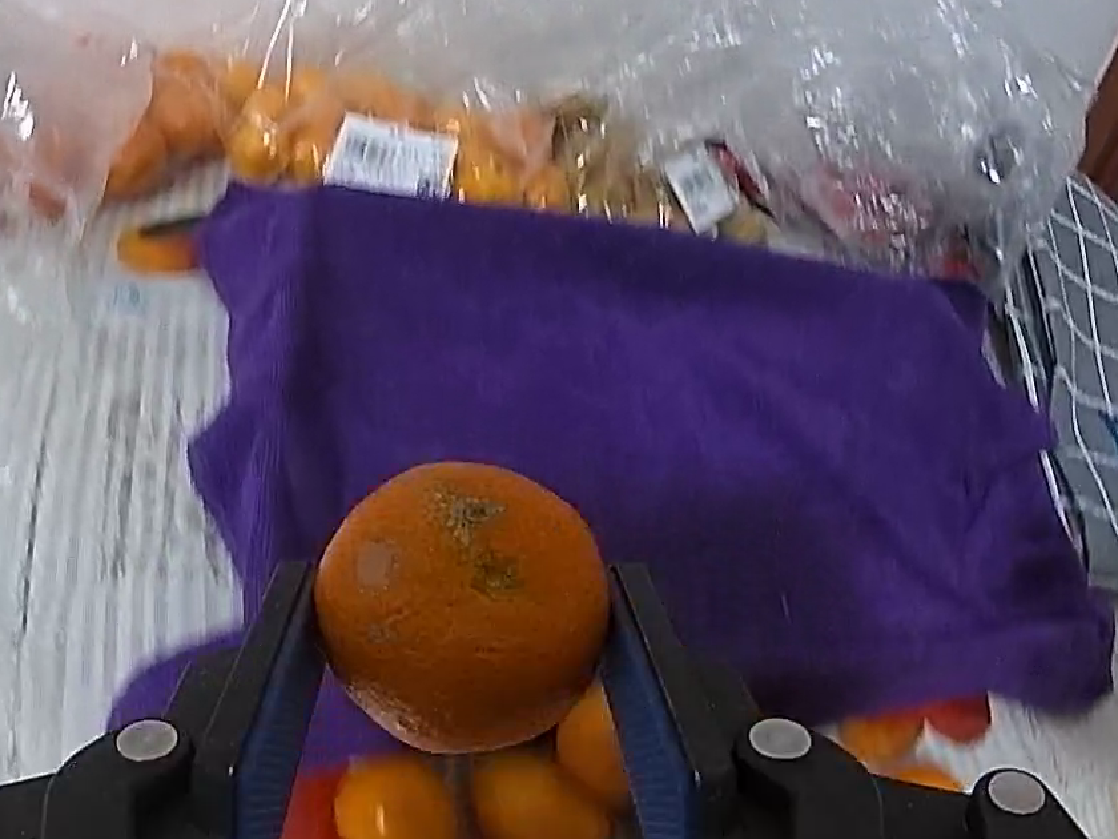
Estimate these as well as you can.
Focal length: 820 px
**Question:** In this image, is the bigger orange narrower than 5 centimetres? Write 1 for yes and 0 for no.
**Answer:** 1

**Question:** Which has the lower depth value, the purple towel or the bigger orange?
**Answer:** The bigger orange.

